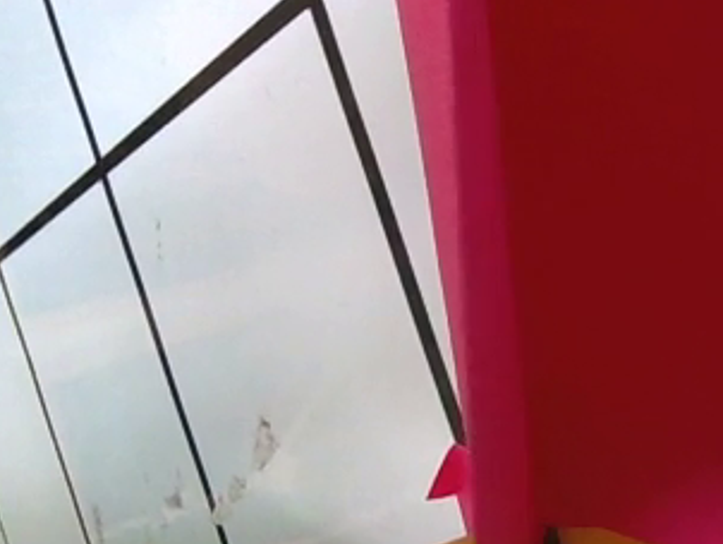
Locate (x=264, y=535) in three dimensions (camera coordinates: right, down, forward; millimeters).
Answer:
(-20, 57, 212)

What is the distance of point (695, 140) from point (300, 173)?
82mm

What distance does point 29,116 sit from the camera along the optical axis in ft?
0.86

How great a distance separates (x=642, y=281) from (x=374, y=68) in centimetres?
5.6

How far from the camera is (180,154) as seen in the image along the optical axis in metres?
0.20

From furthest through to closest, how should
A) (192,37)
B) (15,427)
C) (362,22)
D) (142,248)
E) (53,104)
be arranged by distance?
(15,427) > (53,104) > (142,248) > (192,37) > (362,22)

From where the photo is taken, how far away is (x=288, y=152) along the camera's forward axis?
16.6 cm

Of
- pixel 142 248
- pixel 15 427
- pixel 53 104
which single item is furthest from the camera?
pixel 15 427

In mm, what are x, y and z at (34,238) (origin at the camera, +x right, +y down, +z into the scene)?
(-90, -10, 282)

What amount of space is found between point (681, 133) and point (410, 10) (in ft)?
0.15

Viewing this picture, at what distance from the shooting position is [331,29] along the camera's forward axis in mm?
148

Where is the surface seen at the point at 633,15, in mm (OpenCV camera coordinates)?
(29, -28, 99)

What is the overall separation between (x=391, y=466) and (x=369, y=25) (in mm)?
74

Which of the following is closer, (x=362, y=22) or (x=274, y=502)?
(x=362, y=22)

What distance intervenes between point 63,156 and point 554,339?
168 mm

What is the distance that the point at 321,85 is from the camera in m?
0.15

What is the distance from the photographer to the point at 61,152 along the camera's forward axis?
25.0 cm

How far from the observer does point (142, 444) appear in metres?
0.26

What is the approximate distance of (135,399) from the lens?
0.827 feet

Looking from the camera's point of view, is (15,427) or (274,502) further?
(15,427)

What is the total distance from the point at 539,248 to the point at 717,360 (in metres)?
0.03

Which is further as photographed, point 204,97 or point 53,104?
point 53,104

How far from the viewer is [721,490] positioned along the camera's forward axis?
0.346 ft
